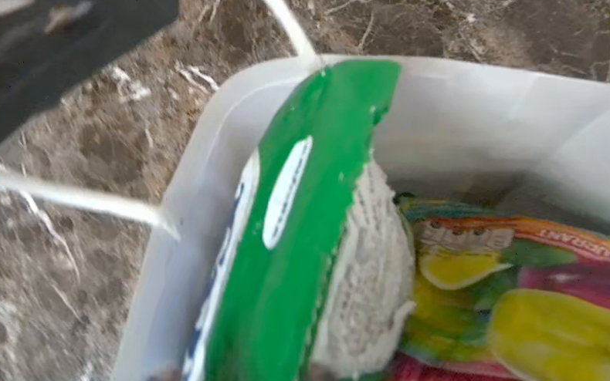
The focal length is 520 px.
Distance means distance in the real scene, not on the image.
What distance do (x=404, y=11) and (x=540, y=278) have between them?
1.030 ft

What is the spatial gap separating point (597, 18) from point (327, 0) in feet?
0.701

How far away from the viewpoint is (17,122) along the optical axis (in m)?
0.093

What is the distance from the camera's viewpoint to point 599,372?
16.0 cm

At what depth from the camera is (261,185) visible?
0.371 ft

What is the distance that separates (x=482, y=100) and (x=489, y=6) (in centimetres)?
32.6

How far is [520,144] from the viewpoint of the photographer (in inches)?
6.92

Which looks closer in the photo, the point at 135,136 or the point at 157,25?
the point at 157,25

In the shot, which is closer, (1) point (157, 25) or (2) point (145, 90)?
(1) point (157, 25)

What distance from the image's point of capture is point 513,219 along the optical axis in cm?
19.2

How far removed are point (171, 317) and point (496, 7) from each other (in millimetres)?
403

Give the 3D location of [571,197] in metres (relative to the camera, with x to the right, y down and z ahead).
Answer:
(0.089, 0.000, 0.193)

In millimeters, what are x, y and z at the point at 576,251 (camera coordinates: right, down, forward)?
(83, 16, 178)

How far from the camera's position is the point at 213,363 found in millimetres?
100

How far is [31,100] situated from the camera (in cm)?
9.2

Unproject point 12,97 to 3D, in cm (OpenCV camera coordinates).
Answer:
(-5.4, -1.6, 8.9)

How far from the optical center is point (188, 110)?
0.423 metres

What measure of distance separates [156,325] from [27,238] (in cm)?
33.2

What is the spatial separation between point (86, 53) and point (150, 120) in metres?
0.344

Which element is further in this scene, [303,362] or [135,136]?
[135,136]

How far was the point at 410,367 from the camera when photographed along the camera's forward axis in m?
0.183
